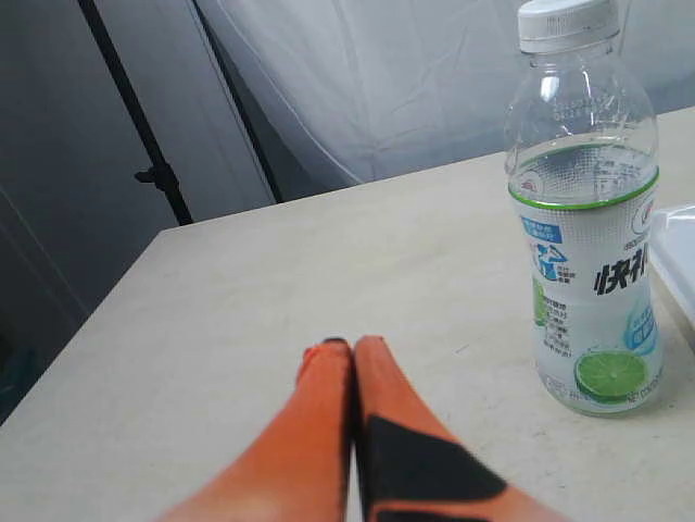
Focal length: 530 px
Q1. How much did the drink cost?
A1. Can't tell from the photo.

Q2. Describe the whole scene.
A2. A pale tabletop fills most of the view, with a labelled plastic bottle on the right and part of a whitish object at the right edge. Orange and black gripper fingers reach in from the bottom. Behind the table are a grey-white sheet and a slanted black pole.

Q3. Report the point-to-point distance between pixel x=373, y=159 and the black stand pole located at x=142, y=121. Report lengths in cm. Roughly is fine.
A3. 37

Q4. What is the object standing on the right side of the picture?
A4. It is a clear plastic drink bottle with a white cap.

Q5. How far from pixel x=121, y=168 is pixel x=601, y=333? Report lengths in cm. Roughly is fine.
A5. 110

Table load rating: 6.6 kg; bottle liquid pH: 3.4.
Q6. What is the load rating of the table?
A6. 6.6 kg

